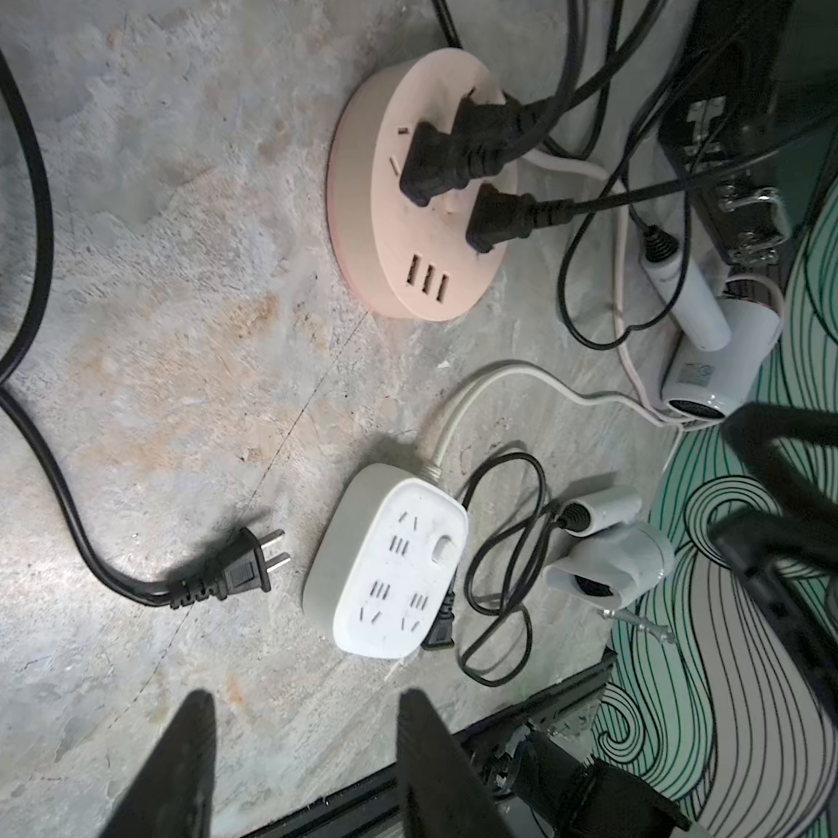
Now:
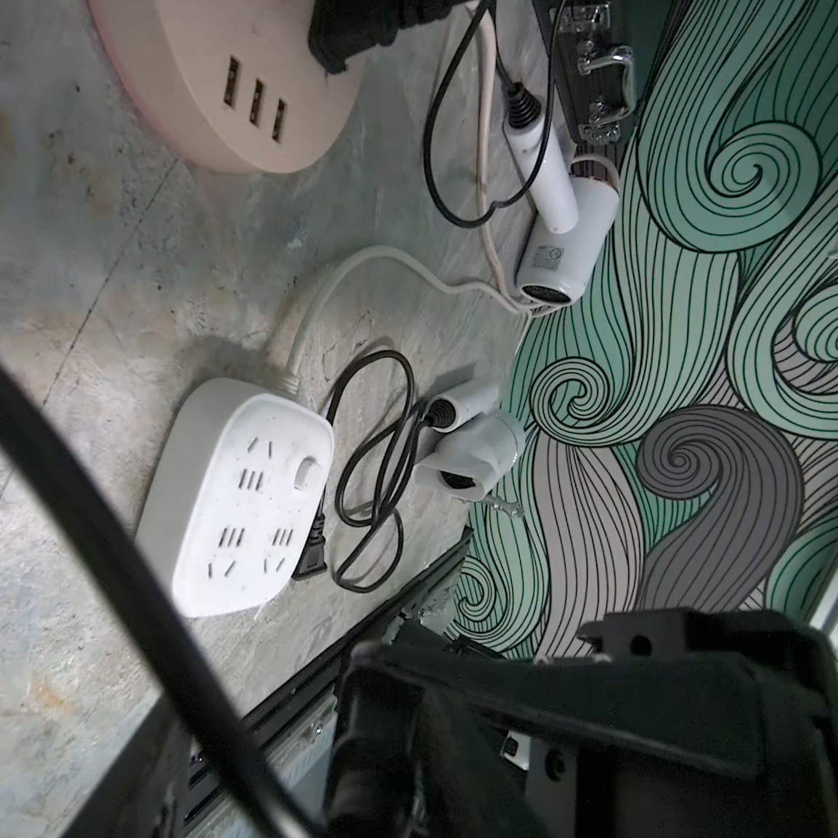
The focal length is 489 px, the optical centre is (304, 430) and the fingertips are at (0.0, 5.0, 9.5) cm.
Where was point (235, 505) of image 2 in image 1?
[385, 563]
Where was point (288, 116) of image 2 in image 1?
[448, 284]
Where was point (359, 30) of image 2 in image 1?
[503, 229]
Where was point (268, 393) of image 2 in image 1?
[417, 478]
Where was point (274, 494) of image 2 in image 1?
[415, 561]
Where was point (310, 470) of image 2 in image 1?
[446, 546]
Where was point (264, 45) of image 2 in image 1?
[436, 245]
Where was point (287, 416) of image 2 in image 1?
[430, 498]
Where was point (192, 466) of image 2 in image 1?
[355, 527]
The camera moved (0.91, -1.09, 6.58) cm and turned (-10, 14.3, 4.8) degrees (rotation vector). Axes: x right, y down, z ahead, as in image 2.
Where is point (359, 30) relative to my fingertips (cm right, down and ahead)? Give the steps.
Match in image 1: (503, 229)
Lens distortion: small
Without the rotation = (503, 229) rotated by (10, -14.3, -4.8) degrees = (362, 126)
Disparity in y = 126 - 30 = 96 px
Pixels from centre = 126 - 430 = -304 px
Depth = (focal length * move down - pixels from centre * move ahead) / disparity = (489 * (-1.09) - (-304) * 6.58) / 96 = (-533.01 - (-2000.32)) / 96 = 1467.31 / 96 = 15.3 cm
Right of the camera: about 1.7 cm
Down from the camera: about -11.8 cm
From the fingertips = (right, down, depth) - fingertips = (1.7, -11.8, 15.3) - (0.0, 5.0, 9.5) = (1.7, -16.8, 5.8) cm
Is that point where the fingertips would close? no
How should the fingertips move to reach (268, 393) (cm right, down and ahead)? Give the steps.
Match in image 1: (417, 478)
Lens distortion: small
Without the rotation = (417, 478) rotated by (10, -14.3, -4.8) degrees = (293, 388)
Disparity in x = 293 - 268 = 25 px
Pixels from centre = 293 - 304 = -11 px
Depth = (focal length * move right - pixels from centre * move ahead) / disparity = (489 * 0.91 - (-11) * 6.58) / 25 = (444.99 - (-72.38)) / 25 = 517.37 / 25 = 20.7 cm
Right of the camera = (x - centre x) * depth / focal length = (268 - 304) * 20.7 / 489 = -1.5 cm
Down from the camera = (y - centre y) * depth / focal length = (393 - 430) * 20.7 / 489 = -1.6 cm
From the fingertips = (right, down, depth) - fingertips = (-1.5, -1.6, 20.7) - (0.0, 5.0, 9.5) = (-1.5, -6.6, 11.2) cm
Is that point where the fingertips would close? no
